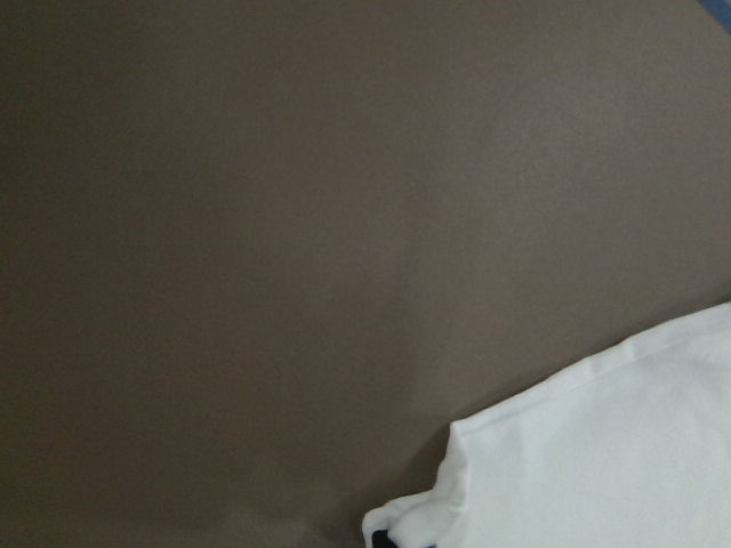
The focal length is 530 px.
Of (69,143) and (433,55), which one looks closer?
(69,143)

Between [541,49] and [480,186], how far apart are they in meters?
0.054

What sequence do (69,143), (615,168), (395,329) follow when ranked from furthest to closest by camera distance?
(615,168) → (395,329) → (69,143)

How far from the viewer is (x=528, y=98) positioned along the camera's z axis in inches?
7.12

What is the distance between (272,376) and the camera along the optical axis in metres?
0.153

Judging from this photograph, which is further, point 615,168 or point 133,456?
point 615,168

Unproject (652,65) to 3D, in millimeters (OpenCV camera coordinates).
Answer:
(106, -78, 196)

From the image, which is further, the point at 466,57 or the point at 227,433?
the point at 466,57

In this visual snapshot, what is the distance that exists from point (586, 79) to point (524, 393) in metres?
0.112

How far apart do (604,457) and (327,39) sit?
16.1 centimetres

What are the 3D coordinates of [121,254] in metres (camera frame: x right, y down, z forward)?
(-0.065, -0.006, 0.142)

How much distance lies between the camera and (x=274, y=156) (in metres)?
0.155

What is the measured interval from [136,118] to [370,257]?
0.249ft

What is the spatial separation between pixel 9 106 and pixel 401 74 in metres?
0.109

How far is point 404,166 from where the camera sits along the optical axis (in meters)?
0.167

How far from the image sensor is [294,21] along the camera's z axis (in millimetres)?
157

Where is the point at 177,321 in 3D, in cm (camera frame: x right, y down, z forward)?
(-5.2, 1.2, 14.6)

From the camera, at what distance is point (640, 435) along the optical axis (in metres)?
0.182

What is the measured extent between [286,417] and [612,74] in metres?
0.164

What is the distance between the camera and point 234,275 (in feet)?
0.493

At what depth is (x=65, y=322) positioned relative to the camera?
138mm

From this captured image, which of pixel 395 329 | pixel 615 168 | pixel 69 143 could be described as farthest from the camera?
pixel 615 168

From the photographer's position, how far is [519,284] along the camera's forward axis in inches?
7.02
